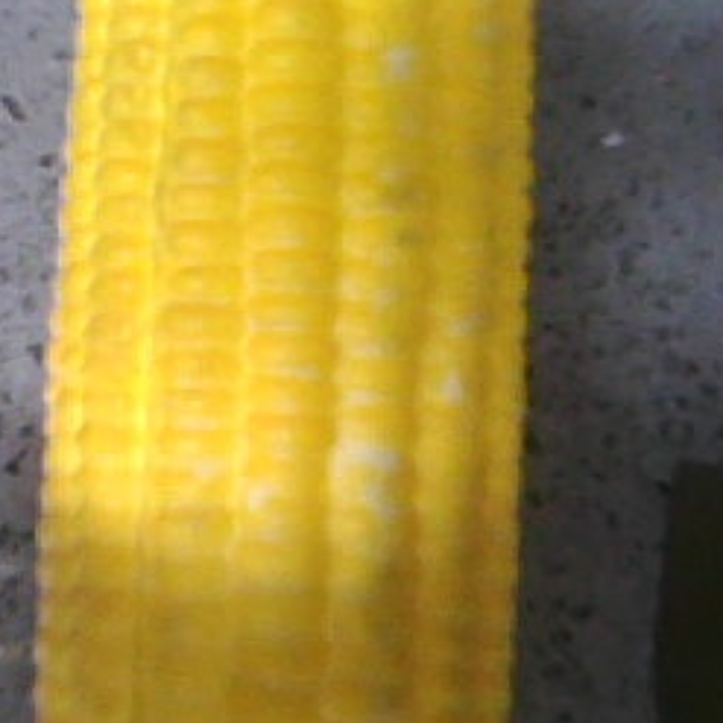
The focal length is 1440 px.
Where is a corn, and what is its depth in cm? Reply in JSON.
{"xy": [276, 537], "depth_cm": 12.7}
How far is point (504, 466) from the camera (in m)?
0.138
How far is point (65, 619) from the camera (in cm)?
13.4
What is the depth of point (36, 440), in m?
0.173
